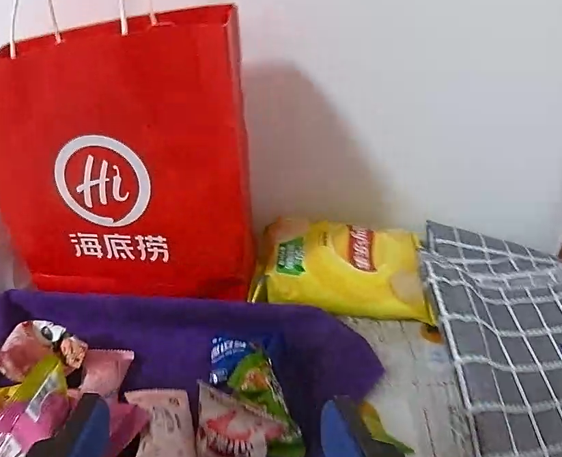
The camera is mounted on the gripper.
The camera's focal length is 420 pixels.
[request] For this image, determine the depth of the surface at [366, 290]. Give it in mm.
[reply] 388 millimetres.
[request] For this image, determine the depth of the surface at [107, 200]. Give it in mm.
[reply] 315 millimetres.
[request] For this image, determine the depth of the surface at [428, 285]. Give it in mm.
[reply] 368 millimetres.
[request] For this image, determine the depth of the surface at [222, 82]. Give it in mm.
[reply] 257 millimetres.
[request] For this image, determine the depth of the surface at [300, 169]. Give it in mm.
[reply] 449 millimetres.
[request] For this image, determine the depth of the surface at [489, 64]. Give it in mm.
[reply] 387 millimetres.
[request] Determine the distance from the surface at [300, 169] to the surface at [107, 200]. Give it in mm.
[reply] 211 millimetres.
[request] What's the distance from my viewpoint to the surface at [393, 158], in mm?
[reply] 446 millimetres.
